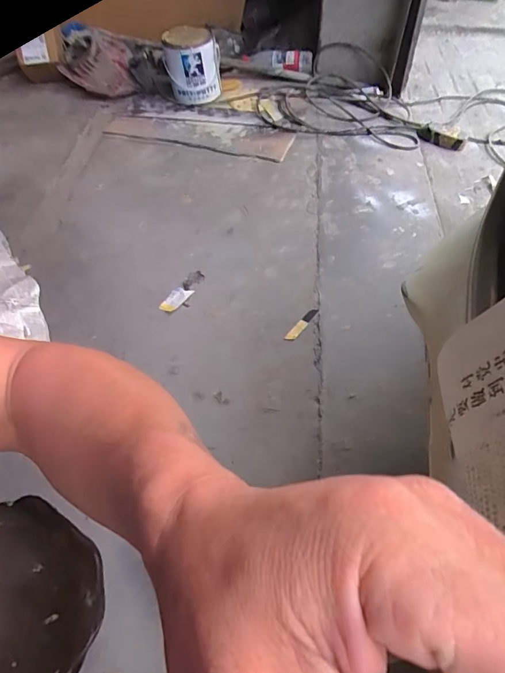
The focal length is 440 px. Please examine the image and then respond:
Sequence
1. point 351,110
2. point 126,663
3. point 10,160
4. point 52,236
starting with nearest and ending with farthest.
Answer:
point 126,663 → point 52,236 → point 10,160 → point 351,110

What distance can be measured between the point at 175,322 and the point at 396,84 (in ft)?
4.196

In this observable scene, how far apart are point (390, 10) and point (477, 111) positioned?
1.293 feet

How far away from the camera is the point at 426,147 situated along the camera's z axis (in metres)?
1.211

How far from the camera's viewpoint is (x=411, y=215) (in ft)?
3.351

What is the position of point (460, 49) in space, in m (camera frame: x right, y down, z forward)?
(0.833, -1.148, 1.752)

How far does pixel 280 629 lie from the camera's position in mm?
95

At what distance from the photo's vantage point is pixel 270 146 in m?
1.116

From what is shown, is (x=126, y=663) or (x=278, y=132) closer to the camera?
(x=126, y=663)

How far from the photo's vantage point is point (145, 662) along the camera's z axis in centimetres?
53.3

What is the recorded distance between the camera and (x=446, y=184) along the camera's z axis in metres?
1.116

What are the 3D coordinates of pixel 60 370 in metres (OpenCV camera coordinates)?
(-0.116, 0.020, 0.263)

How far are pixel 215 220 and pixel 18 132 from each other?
683mm

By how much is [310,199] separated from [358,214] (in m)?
0.116

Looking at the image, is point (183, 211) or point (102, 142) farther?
point (102, 142)

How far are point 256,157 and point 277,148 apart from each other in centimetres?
6.4

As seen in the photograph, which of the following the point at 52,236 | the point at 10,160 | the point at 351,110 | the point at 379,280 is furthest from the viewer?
the point at 351,110

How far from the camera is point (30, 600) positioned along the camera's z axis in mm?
250

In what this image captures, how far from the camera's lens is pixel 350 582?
88mm

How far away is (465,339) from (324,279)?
0.607 metres

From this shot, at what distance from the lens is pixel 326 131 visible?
3.956 ft

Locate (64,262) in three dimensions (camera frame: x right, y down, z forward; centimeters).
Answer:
(-41.2, -16.3, 95.9)

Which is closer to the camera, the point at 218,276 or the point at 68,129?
the point at 218,276
